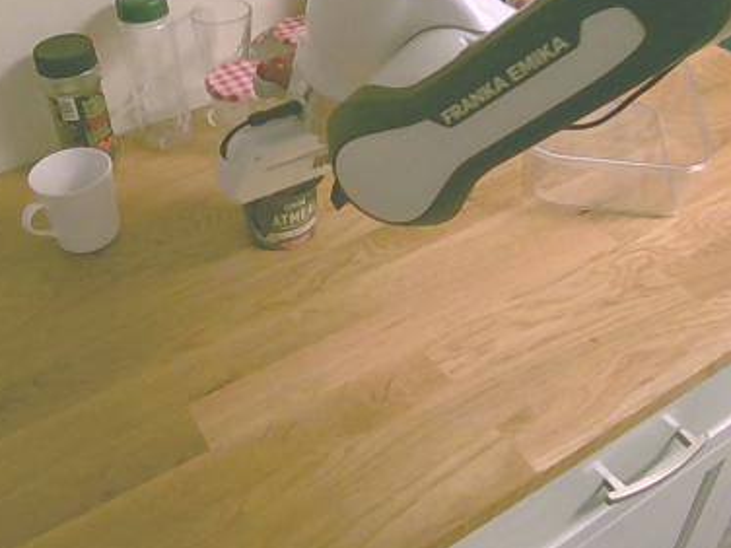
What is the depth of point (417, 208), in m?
0.459
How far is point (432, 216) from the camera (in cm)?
46.2
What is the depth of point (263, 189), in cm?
64.7
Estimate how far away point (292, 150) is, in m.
0.620
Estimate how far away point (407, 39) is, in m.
0.520
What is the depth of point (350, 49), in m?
0.525
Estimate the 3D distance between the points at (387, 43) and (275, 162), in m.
0.155
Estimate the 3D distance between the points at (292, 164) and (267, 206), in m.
0.071
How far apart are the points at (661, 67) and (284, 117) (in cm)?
30.6
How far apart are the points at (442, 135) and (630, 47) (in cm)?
11.0
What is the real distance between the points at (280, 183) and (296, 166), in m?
0.023
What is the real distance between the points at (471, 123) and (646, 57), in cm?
9.4
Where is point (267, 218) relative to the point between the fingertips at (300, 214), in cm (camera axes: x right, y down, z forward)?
-3.1, 0.2, -5.7
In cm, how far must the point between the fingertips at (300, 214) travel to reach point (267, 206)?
8.3
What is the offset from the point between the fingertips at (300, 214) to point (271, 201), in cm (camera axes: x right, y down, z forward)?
-2.7, -1.5, -8.2
